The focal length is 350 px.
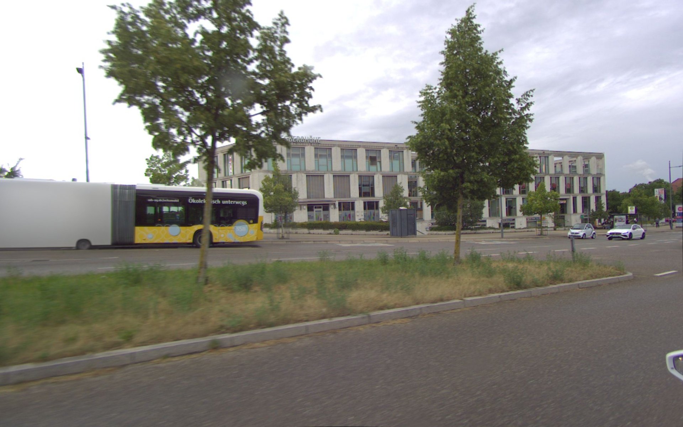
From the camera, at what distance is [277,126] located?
6499 mm

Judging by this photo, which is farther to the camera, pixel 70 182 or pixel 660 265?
pixel 70 182

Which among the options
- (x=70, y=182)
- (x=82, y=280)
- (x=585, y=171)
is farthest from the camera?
(x=585, y=171)

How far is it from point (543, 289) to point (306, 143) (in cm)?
4728

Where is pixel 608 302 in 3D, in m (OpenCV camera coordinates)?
(4.70, 1.47, 6.22)

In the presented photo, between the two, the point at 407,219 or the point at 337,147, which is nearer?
the point at 407,219

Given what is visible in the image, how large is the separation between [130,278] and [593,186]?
91.1 m

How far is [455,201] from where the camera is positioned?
10320 mm

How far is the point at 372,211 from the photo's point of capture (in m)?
56.1

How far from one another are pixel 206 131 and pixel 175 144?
75 cm

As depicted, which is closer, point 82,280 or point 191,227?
point 82,280

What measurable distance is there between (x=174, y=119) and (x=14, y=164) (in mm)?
37483

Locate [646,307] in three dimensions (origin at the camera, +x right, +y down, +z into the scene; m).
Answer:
(4.98, 1.45, 5.77)

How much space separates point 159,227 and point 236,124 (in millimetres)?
14929

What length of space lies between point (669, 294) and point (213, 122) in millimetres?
9295

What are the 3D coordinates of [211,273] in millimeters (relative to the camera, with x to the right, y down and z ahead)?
(-3035, 1272, 8042)

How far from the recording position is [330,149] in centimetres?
5333

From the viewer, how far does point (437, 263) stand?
31.3 ft

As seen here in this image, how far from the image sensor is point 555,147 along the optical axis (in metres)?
72.0

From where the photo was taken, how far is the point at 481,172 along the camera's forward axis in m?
9.65

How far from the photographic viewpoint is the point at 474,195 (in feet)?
36.0

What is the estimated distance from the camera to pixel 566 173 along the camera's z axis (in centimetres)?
7334

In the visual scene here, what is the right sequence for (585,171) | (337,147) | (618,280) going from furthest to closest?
(585,171) > (337,147) > (618,280)
